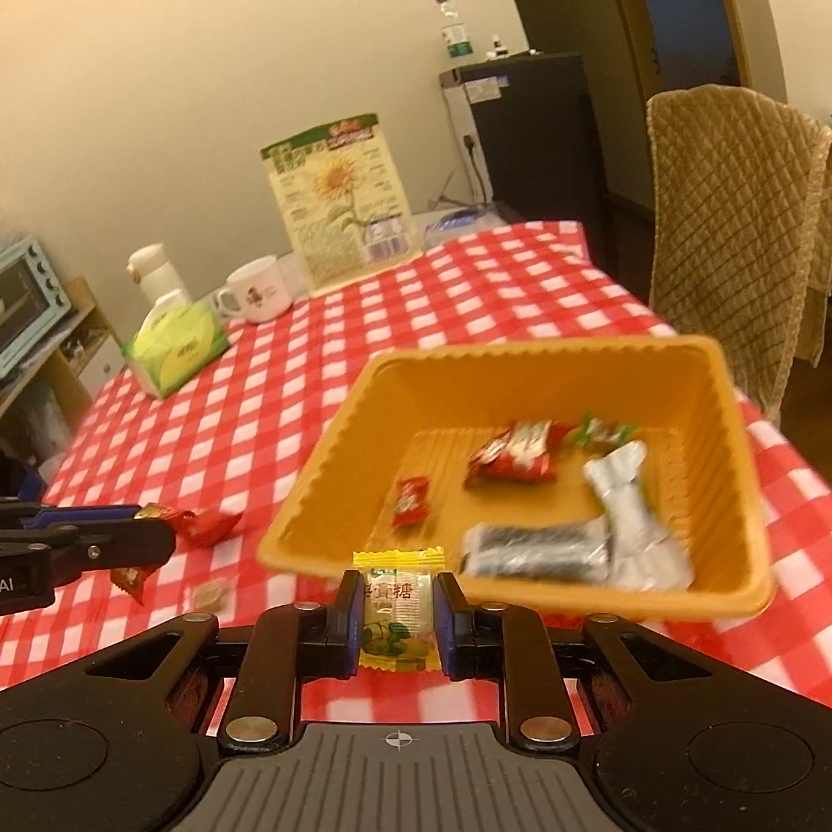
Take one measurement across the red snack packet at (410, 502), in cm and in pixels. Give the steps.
Physical size ≈ 3.3 cm
Edges: (410, 478), (410, 524)
Size in pixels = 524 - 478 = 46 px
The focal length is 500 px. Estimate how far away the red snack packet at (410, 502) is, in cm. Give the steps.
Depth = focal length · physical size / size in pixels = 500 · 3.3 / 46 = 35.9 cm
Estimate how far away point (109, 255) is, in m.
1.271
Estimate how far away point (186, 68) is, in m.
0.952
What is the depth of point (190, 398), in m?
0.621
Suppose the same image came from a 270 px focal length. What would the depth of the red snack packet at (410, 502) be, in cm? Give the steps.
Depth = focal length · physical size / size in pixels = 270 · 3.3 / 46 = 19.4 cm
